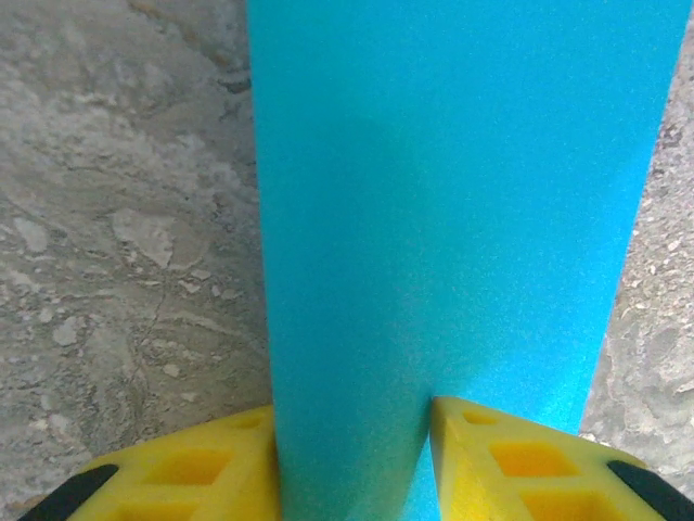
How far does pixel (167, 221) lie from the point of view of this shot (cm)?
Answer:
6.9 centimetres.
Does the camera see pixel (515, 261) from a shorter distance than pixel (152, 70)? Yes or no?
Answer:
No.
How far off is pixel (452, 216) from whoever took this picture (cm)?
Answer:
8.0 centimetres.
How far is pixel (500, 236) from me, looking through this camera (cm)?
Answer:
8.6 centimetres.
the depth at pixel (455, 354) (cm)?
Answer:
9.1 centimetres.
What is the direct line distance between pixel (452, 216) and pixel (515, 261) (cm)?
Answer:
2.0 centimetres.
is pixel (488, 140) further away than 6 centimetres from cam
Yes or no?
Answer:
Yes.
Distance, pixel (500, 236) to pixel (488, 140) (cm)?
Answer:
2.0 centimetres.
